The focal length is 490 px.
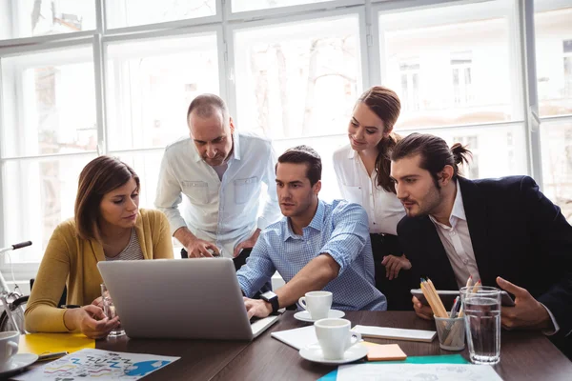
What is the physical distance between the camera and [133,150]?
3.39 metres

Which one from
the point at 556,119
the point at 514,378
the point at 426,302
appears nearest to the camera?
the point at 514,378

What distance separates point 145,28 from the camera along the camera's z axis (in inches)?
131

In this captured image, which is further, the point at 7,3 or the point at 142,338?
the point at 7,3

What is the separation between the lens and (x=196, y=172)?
2623 millimetres

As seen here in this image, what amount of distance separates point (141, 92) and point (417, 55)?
1922 millimetres

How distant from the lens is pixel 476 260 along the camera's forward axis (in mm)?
1681

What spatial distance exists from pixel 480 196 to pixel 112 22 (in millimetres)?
2851

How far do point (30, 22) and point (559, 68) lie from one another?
3.64m

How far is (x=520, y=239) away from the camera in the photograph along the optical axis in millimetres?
1660

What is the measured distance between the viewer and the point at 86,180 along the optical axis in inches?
76.3

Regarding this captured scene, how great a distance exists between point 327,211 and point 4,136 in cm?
285

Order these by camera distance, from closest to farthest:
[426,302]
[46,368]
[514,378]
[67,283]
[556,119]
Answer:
[514,378] < [46,368] < [426,302] < [67,283] < [556,119]

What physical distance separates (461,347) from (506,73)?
228 cm

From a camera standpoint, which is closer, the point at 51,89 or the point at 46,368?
the point at 46,368

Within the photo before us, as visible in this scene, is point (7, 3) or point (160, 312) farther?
point (7, 3)

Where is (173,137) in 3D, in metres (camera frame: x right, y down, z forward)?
(-0.79, -0.37, 3.48)

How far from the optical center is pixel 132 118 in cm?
356

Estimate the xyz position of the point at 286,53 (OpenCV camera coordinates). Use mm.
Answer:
(3, -902, 3252)

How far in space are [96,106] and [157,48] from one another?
0.59 meters

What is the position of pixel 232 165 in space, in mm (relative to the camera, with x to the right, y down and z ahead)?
(-284, -133, 2598)

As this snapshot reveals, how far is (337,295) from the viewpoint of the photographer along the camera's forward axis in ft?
6.23

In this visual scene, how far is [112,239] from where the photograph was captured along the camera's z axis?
2.02 m
